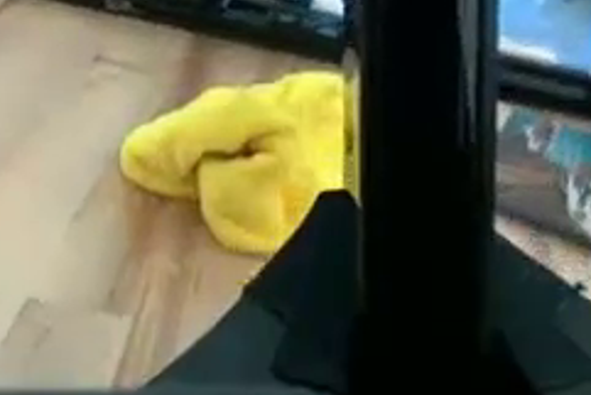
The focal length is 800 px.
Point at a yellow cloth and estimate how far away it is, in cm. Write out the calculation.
Location: (246, 153)
Endpoints: (225, 90), (256, 253)
Apparent size = sqrt((256 - 225)^2 + (253 - 90)^2) = 166 px
Real size ≈ 8.9 cm
Depth = focal length * real size / apparent size = 800 * 8.9 / 166 = 42.9 cm
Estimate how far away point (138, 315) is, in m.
0.332
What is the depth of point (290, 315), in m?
0.071
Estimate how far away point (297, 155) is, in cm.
41.1
